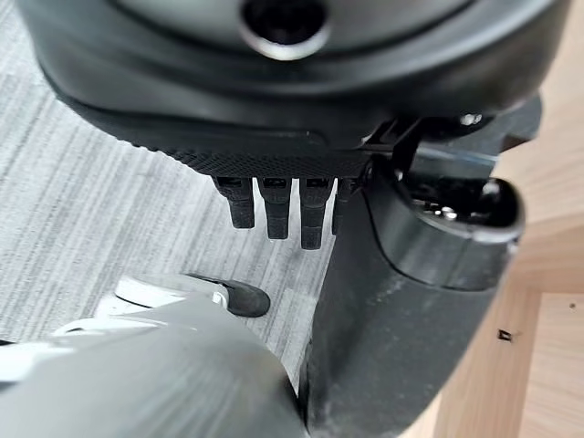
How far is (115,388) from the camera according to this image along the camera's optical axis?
0.255 ft

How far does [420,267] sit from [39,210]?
0.685 metres

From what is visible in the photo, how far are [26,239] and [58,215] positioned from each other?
65 mm

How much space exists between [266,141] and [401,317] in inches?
1.87

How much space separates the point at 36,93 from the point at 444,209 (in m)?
0.771

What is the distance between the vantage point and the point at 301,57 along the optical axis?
0.043m

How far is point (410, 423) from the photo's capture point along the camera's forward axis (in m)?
0.080

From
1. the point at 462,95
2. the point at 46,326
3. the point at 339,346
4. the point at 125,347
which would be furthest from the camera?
the point at 46,326

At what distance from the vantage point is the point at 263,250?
0.597 m

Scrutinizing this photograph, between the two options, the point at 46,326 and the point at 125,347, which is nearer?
the point at 125,347

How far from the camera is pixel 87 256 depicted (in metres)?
0.520

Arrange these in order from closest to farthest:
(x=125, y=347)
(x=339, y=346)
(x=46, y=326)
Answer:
1. (x=339, y=346)
2. (x=125, y=347)
3. (x=46, y=326)

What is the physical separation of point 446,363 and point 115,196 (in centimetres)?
63.5

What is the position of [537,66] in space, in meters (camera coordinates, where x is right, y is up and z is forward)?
(0.035, 0.025, 0.042)

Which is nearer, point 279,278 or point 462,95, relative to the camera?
point 462,95

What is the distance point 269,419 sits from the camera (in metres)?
0.098

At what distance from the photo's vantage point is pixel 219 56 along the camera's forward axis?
0.143 ft

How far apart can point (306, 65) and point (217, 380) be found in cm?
10.2

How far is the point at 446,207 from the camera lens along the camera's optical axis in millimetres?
64

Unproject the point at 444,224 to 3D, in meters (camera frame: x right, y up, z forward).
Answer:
(0.025, 0.001, 0.050)

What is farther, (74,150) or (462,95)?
(74,150)

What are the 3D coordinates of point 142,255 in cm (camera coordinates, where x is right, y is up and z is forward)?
(-31.8, -5.2, 54.4)

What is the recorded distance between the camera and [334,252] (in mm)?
71
